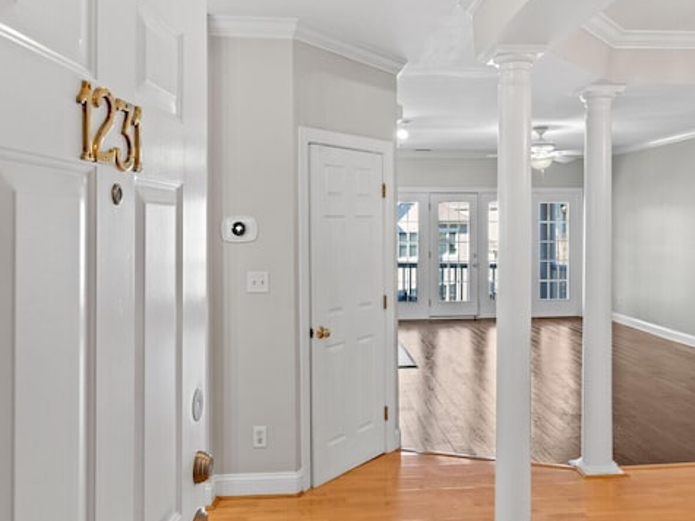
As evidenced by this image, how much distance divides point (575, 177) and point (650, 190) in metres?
1.76

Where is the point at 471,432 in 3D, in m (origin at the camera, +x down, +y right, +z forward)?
(1.26, 0.91, 4.70)

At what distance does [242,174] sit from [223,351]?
975 millimetres

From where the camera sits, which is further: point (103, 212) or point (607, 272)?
point (607, 272)

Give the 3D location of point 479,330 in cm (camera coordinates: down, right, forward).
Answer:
(100, 190, 918)

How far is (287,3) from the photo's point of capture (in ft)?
10.4

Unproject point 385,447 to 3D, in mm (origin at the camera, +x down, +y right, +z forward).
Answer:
(1237, 255, 4282)

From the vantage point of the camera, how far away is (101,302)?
2.85 ft

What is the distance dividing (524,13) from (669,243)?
659cm

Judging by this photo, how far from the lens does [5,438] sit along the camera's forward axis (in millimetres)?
671

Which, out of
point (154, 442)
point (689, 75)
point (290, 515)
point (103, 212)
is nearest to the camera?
point (103, 212)

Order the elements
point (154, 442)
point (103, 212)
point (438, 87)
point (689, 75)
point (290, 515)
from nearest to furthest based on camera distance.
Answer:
point (103, 212) < point (154, 442) < point (290, 515) < point (689, 75) < point (438, 87)

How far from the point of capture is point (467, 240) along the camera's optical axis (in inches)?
400

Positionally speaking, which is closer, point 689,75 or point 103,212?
point 103,212

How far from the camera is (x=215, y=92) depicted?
3.51 m

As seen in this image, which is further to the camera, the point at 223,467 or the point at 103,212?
the point at 223,467

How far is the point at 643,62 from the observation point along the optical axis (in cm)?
394

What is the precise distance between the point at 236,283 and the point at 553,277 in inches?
305

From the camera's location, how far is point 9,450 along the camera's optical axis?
68 centimetres

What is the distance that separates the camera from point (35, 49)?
0.71m

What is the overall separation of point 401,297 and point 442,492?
6.61 m

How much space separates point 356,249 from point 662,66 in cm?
226

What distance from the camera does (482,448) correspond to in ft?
14.3
